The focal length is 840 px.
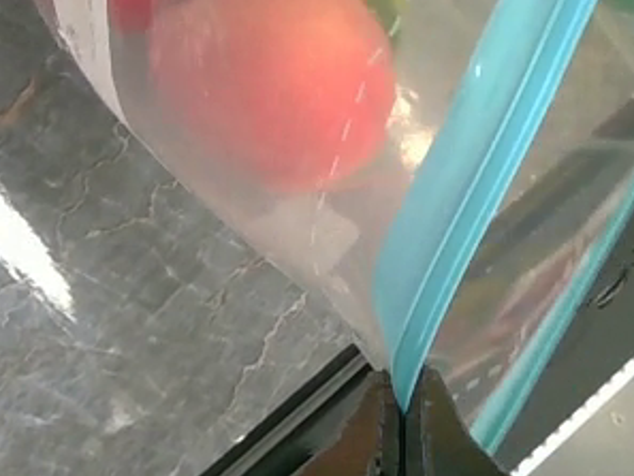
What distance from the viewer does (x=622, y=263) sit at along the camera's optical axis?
45.6 centimetres

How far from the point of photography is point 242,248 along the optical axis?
0.383 meters

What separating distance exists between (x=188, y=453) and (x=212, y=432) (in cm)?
1.5

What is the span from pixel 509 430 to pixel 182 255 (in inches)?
8.38

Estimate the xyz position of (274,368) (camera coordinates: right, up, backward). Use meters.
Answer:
(-0.020, -0.063, -0.406)

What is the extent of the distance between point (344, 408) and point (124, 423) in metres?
0.108

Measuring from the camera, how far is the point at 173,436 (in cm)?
39.9

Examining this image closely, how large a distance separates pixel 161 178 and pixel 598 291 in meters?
0.247

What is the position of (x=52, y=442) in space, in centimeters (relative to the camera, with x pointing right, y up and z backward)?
(-11.6, -9.1, -38.0)

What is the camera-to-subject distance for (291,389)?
16.24 inches

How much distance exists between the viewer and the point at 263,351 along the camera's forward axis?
40.2 cm

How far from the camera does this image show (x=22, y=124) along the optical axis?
34.2 centimetres

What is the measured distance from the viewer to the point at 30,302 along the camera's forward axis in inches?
14.20

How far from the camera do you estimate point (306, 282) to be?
1.215 feet

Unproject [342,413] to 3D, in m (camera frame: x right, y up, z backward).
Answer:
(0.013, -0.090, -0.426)

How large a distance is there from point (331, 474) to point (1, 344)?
0.298m

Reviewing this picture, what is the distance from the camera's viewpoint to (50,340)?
0.367 meters
